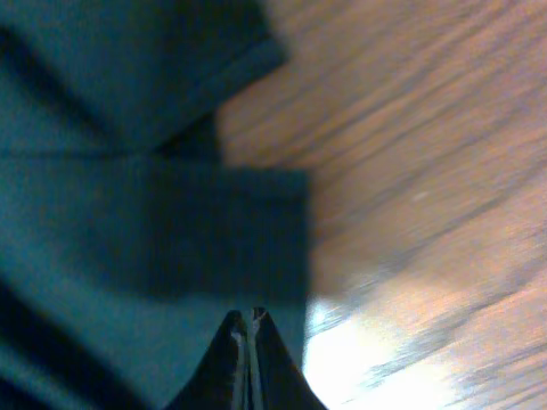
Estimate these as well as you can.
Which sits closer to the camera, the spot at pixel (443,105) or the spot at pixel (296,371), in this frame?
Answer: The spot at pixel (296,371), by the look of it.
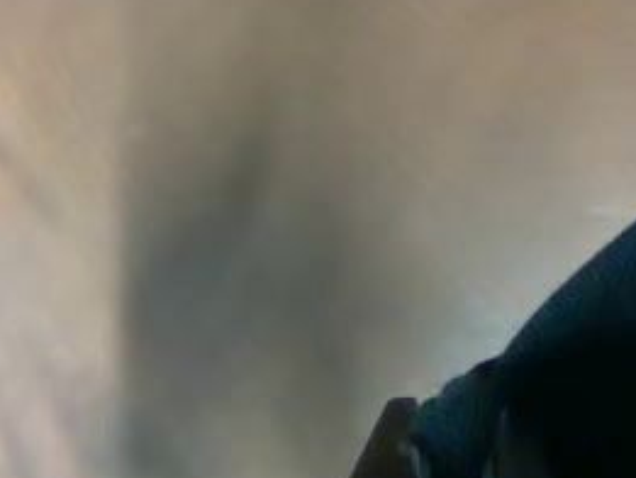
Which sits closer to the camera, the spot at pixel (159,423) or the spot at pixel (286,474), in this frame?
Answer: The spot at pixel (286,474), by the look of it.
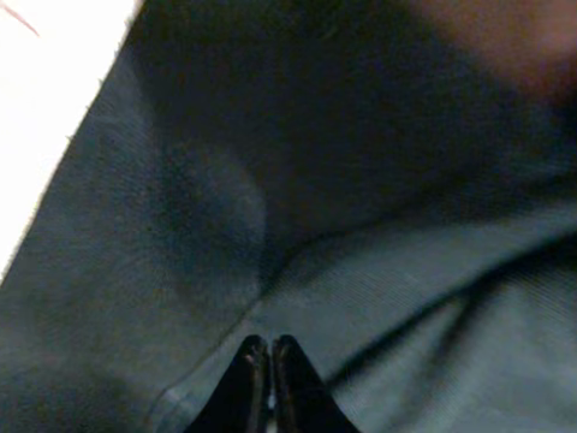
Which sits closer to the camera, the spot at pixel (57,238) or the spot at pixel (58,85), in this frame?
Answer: The spot at pixel (58,85), by the look of it.
